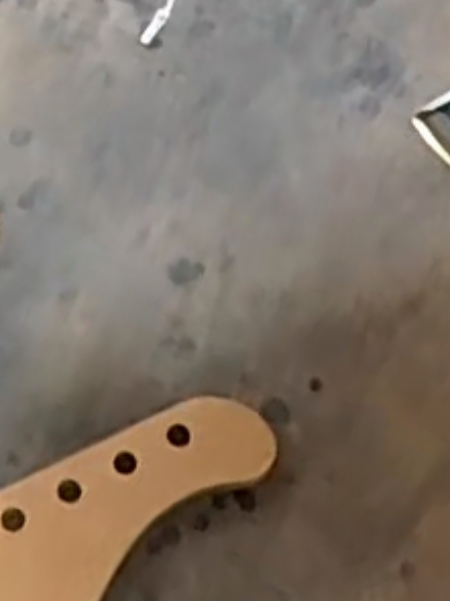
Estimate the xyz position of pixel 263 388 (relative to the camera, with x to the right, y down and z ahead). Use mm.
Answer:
(16, 36, 509)

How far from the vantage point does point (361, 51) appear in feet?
1.867

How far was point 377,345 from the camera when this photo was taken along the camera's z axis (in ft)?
1.695

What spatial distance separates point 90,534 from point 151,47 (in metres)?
0.231

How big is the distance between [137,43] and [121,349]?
15.3 cm

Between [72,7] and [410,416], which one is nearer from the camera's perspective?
[410,416]

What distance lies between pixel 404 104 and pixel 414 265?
0.079 metres

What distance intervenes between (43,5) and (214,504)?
0.251 meters

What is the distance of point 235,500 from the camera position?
0.485m

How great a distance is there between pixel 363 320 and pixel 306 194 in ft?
0.216

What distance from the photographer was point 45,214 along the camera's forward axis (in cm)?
52.6

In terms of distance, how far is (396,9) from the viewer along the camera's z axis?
57.9 cm

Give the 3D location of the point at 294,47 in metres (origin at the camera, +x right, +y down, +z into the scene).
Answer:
(0.034, -0.122, 0.565)

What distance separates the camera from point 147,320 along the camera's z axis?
0.513 metres

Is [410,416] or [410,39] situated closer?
[410,416]

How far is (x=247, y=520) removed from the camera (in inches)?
18.97

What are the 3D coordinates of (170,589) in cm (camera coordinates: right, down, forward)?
(-2.2, 11.0, 46.8)

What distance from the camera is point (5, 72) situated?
21.49 inches

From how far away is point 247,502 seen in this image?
0.486 meters

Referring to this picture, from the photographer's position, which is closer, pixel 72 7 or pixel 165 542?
pixel 165 542

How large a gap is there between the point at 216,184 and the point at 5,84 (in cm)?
11.1
